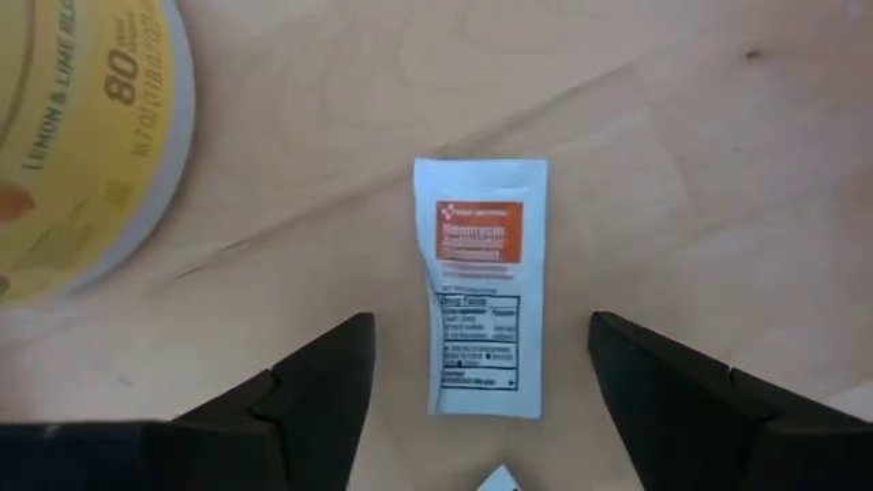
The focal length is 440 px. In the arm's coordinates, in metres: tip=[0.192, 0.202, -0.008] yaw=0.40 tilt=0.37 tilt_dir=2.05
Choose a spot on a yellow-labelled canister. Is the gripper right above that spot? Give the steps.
Yellow-labelled canister: pixel (82, 137)
Where the gripper would land: (481, 326)
Gap right in the picture: about -0.071 m
Gap up in the picture: about 0.039 m
Picture right, in the arm's axes = (cos(yaw), sin(yaw)) = (cos(0.40), sin(0.40)) = (0.921, 0.389)
Picture up, in the arm's axes = (-sin(yaw), cos(yaw)) = (-0.389, 0.921)
Move = gap right * picture right + gap up * picture up = -0.071 * (0.921, 0.389) + 0.039 * (-0.389, 0.921) = (-0.081, 0.008) m
Target = tip + move = (0.192, 0.202) + (-0.081, 0.008) = (0.111, 0.210) m
Distance to move = sqrt((-0.081)^2 + 0.008^2) = 0.081 m
Lined up (within 0.02 m)? 0.081 >= 0.02, so no
